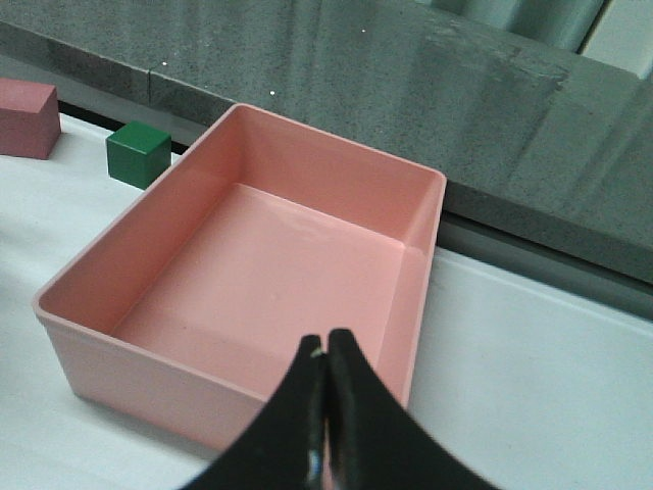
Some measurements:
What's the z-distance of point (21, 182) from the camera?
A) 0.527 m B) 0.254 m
A
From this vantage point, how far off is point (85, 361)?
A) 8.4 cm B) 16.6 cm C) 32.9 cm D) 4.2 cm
C
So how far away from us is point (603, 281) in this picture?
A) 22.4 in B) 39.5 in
A
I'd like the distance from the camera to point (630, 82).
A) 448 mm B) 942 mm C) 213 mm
B
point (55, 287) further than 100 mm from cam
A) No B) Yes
B
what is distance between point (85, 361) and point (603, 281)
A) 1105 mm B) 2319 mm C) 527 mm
C
